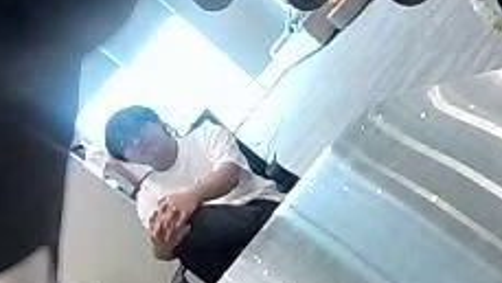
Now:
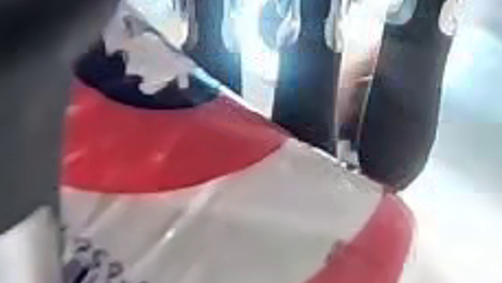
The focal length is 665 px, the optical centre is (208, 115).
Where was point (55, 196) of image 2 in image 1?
on the gripper
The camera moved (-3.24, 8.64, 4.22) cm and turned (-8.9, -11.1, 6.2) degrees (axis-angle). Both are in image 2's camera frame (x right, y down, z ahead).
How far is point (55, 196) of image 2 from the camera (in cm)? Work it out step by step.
Match in image 1: it moves with the camera, so can't triangulate
Estimated depth ≈ 7.3 cm
